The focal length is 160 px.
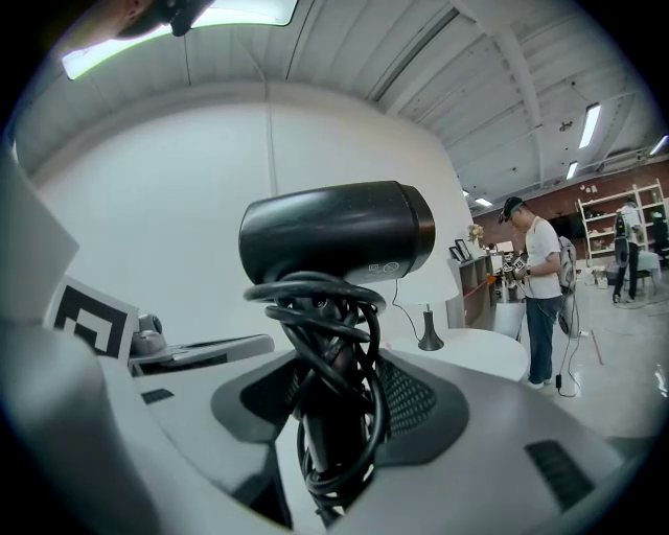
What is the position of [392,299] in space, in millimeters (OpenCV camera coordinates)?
(290, 158, 781)

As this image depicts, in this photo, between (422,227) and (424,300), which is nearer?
(422,227)

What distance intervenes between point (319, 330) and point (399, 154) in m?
1.362

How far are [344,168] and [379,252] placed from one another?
2.776 feet

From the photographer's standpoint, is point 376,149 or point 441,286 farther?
point 376,149

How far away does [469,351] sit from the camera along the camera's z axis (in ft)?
1.296

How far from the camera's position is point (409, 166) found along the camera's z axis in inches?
39.73

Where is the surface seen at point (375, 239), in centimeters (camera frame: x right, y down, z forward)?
(2.3, -1.7, 8.9)

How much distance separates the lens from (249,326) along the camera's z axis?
0.520 meters

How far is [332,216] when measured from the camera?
0.086 meters

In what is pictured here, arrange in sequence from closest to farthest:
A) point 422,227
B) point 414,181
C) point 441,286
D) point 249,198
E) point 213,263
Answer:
point 422,227, point 441,286, point 213,263, point 249,198, point 414,181

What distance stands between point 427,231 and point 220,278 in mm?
629

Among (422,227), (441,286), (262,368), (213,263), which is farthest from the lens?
(213,263)

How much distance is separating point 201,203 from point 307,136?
625mm

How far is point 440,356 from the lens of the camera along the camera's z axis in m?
0.428

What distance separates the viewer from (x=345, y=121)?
81.5 centimetres

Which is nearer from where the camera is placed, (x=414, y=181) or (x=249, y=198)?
(x=249, y=198)

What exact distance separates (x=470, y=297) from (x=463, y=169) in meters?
2.505

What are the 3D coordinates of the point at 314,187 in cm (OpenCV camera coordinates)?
(-10.2, -37.5, 67.7)

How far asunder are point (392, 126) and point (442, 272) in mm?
1354

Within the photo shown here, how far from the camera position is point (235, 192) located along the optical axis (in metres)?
0.540

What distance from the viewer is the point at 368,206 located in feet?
0.288

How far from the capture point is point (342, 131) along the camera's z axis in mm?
792
